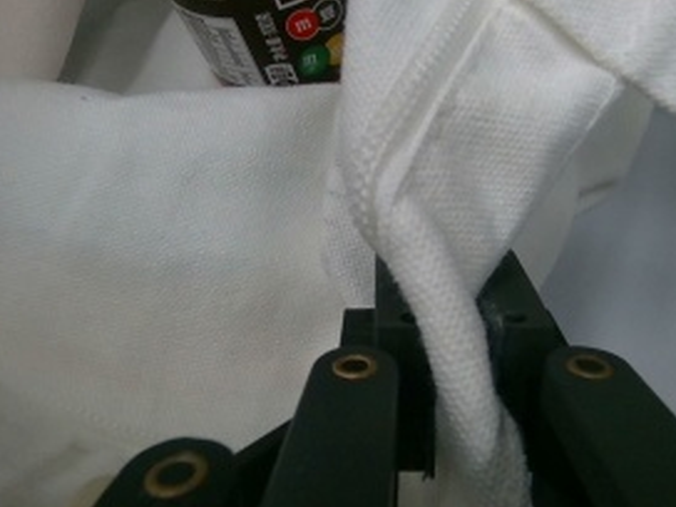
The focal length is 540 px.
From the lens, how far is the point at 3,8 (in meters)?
0.165

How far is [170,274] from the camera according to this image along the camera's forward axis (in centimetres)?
12.7

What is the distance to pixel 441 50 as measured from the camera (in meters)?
0.084

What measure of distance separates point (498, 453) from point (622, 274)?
0.068m

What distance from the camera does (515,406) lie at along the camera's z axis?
0.078 m

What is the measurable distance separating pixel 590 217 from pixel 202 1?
112 millimetres

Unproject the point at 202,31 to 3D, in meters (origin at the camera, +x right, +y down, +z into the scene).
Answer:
(-0.037, -0.062, 0.154)

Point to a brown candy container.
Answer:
(257, 16)

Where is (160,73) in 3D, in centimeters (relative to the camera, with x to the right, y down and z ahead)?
(-6.1, -6.2, 19.1)

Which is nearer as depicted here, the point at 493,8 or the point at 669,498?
the point at 669,498

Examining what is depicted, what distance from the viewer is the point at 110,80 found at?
0.195 metres

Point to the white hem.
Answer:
(443,202)

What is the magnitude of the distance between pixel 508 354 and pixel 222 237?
0.074 m

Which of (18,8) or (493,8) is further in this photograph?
(18,8)

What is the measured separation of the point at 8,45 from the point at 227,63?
6.4 cm

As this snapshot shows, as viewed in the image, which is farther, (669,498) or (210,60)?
(210,60)

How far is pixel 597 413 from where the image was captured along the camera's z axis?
0.061 meters

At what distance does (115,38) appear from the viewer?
20.3 cm

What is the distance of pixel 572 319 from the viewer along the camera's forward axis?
122 mm
